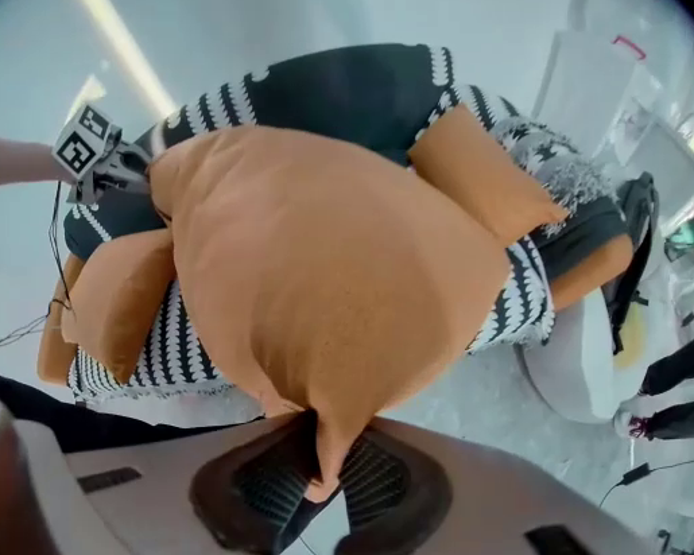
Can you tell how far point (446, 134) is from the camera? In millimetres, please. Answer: 361 mm
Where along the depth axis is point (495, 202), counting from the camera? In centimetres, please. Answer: 27.1 cm
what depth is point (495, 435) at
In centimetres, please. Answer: 45.0 cm
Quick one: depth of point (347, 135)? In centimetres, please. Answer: 50.4 cm
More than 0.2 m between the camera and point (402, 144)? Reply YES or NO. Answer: YES
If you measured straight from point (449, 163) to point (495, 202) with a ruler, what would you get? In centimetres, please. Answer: 12.3 cm
